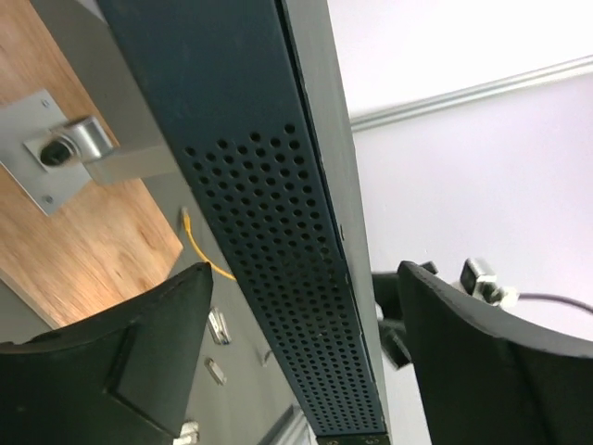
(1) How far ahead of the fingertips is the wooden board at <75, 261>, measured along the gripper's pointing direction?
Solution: 12.7cm
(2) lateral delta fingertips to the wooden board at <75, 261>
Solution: left by 23.9cm
